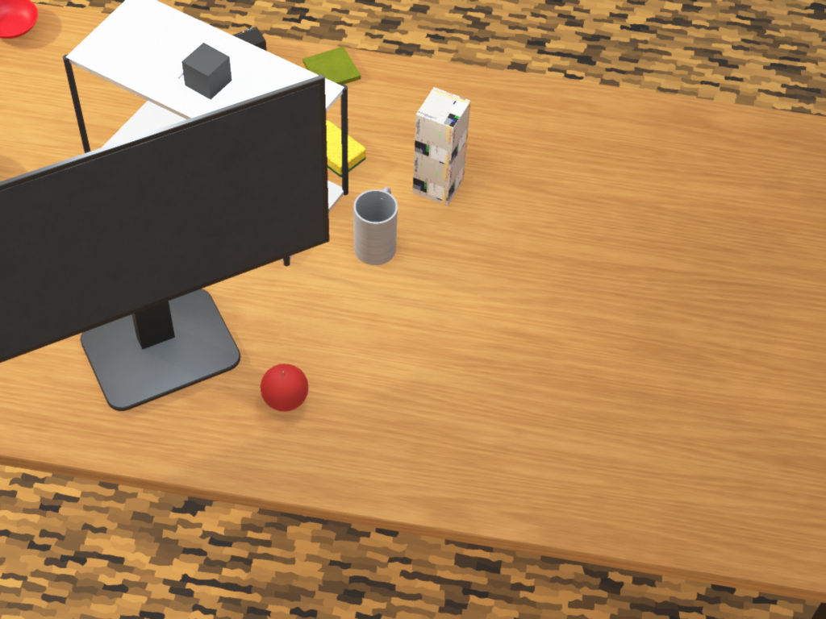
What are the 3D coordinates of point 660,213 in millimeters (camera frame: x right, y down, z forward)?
(425, -164, 2516)

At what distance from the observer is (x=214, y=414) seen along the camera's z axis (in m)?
2.25

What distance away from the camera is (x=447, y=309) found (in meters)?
2.38

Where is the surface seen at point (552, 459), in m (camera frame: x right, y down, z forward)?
(0.213, 0.228, 2.228)

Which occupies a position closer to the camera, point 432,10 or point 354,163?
point 354,163

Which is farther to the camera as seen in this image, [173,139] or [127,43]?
[127,43]

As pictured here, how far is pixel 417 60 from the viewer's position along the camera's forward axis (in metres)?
2.71

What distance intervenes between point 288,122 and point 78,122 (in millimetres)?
563

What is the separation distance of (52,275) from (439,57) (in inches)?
70.06

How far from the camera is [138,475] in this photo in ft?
7.18

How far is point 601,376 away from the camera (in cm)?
231.8

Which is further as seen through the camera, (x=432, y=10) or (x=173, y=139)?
(x=432, y=10)

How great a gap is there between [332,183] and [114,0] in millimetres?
1469

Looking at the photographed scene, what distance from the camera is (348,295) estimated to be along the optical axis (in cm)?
239.5

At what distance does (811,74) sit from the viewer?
364.4cm

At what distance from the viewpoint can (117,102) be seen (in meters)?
2.63

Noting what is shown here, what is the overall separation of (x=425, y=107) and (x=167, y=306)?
52.7 centimetres
